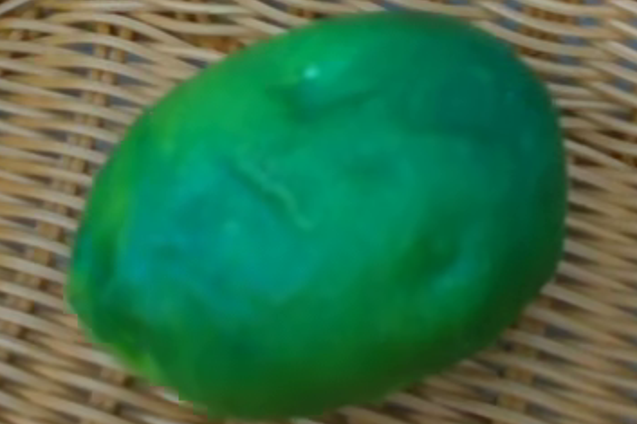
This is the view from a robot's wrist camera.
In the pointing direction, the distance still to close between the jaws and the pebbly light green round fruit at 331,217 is 4 cm.
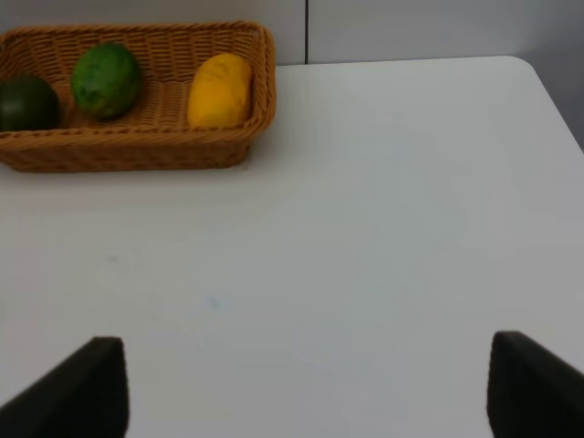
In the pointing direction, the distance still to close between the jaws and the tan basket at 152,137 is 37 cm.
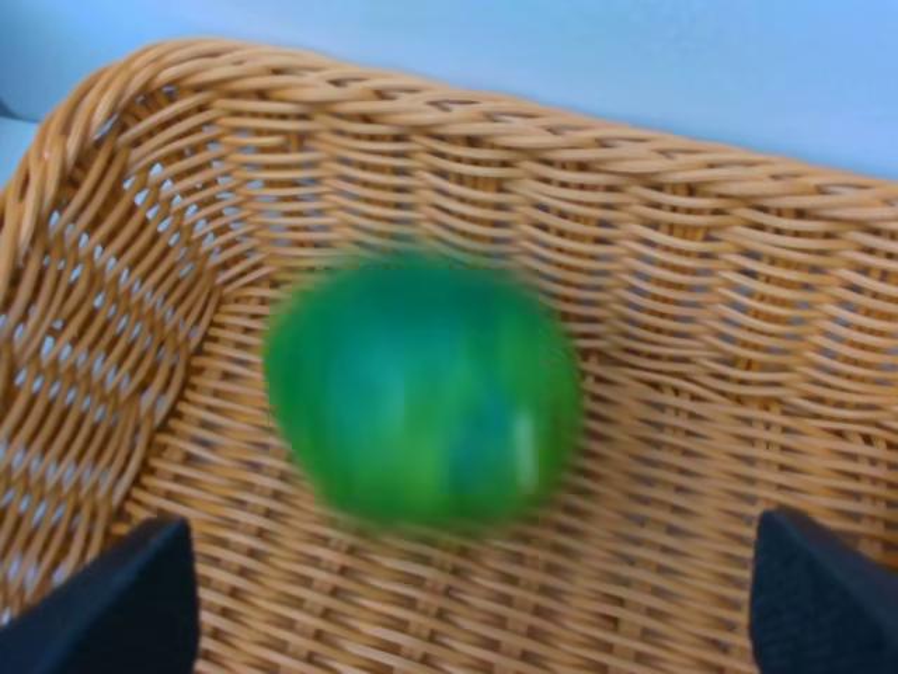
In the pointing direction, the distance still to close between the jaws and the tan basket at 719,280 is 9 cm.
